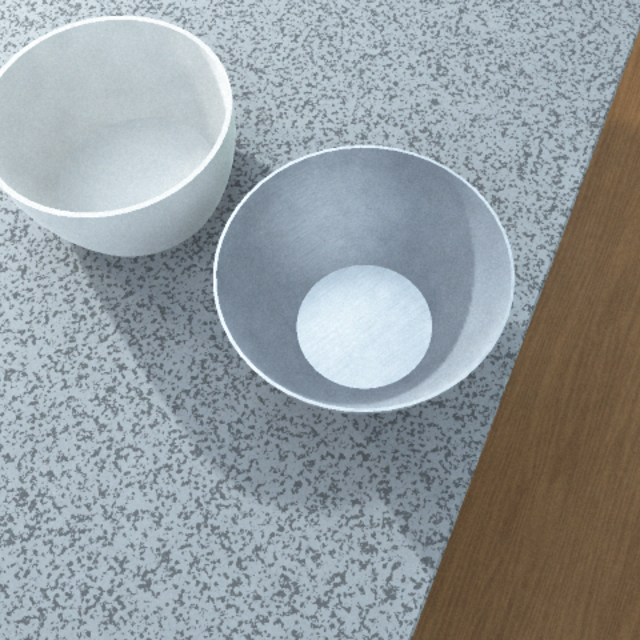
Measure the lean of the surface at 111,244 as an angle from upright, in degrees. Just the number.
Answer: 14
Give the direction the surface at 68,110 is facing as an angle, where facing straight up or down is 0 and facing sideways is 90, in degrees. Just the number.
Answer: 72
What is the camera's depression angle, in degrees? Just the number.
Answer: 65
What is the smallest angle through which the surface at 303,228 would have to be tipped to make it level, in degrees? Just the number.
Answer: 61
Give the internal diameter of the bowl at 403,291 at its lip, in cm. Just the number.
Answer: 18.0
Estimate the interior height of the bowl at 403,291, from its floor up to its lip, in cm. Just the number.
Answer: 8.4
